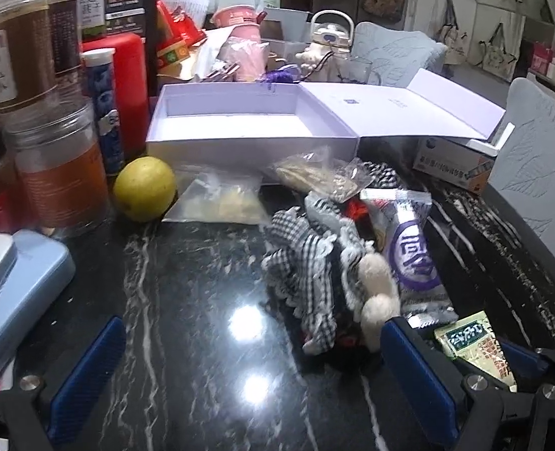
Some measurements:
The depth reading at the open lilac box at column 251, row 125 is 44.6 cm.
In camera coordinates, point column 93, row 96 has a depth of 25.2 cm.
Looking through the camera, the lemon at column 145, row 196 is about 23.6 cm away.
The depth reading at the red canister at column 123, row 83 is 29.2 cm.
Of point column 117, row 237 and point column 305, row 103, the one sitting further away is point column 305, row 103.
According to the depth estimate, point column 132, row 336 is 17.8 cm from the camera.
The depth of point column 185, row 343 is 18.2 cm.
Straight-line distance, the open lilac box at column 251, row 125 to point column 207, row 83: 10.1 cm.
